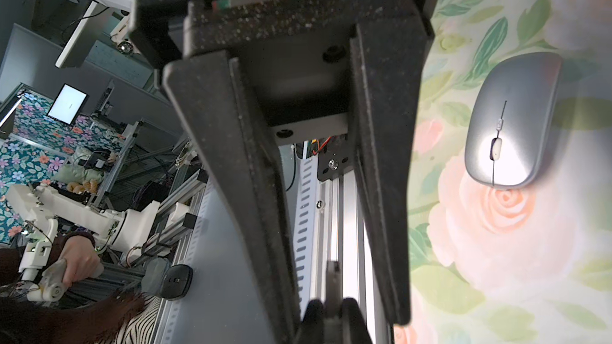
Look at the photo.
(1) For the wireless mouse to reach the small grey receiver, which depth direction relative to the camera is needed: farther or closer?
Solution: Closer.
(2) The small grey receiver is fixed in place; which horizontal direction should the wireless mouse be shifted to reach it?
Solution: Left.
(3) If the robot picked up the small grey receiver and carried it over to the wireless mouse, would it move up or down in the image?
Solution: Up.
